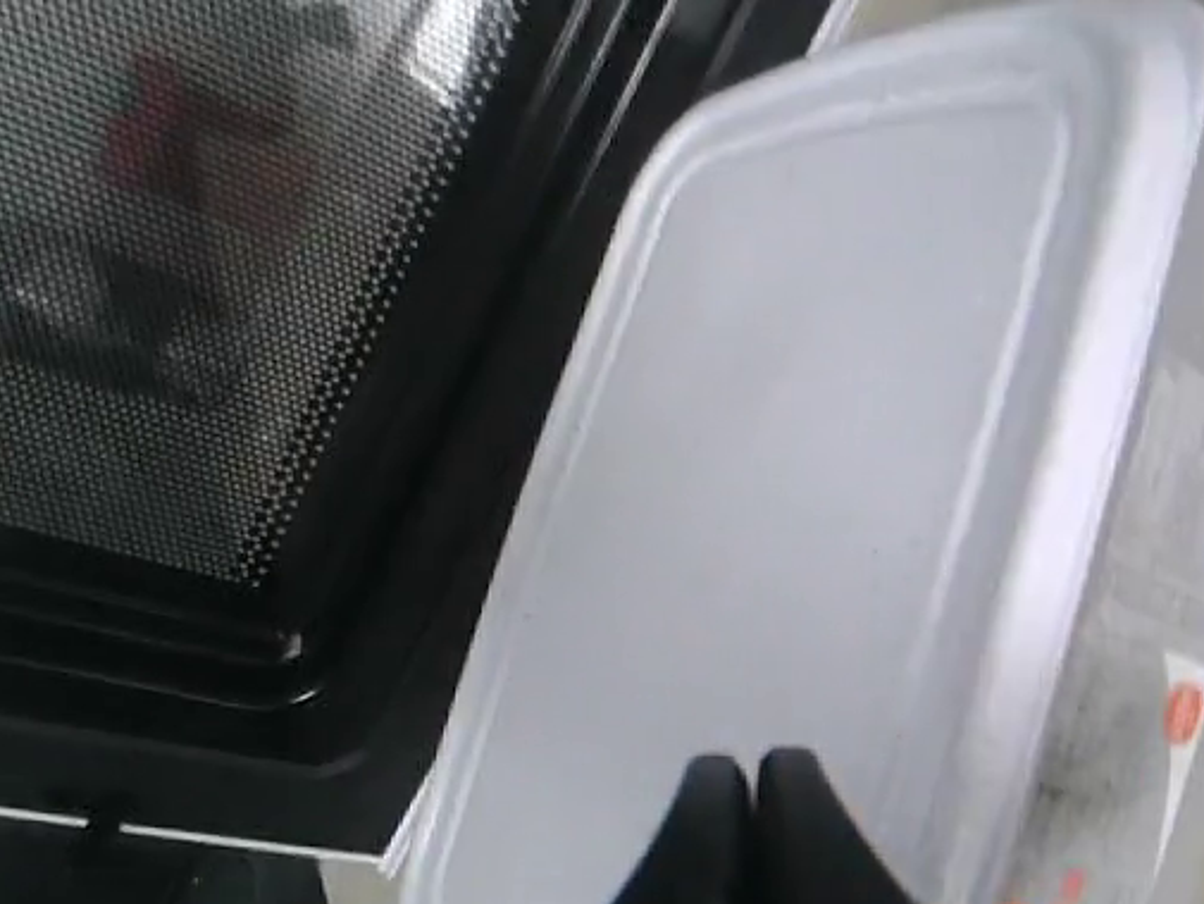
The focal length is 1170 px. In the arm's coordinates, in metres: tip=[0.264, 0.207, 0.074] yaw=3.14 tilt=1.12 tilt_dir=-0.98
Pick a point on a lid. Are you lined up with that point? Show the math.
Lid: pixel (802, 454)
Going straight down, the gripper lands at: (988, 887)
Error right in the image ≈ -0.019 m
Error up in the image ≈ 0.065 m
Image right, in the arm's axes = (cos(yaw), sin(yaw)) = (cos(3.14), sin(3.14)) = (-1.000, 0.002)
Image up, in the arm's axes = (-sin(yaw), cos(yaw)) = (-0.002, -1.000)
Move = error right * image right + error up * image up = -0.019 * (-1.000, 0.002) + 0.065 * (-0.002, -1.000) = (0.019, -0.065) m
Goal = tip + move = (0.264, 0.207) + (0.019, -0.065) = (0.283, 0.142) m
Distance to move = sqrt(0.019^2 + (-0.065)^2) = 0.068 m
Lined up (within 0.02 m)? 0.068 >= 0.02, so no
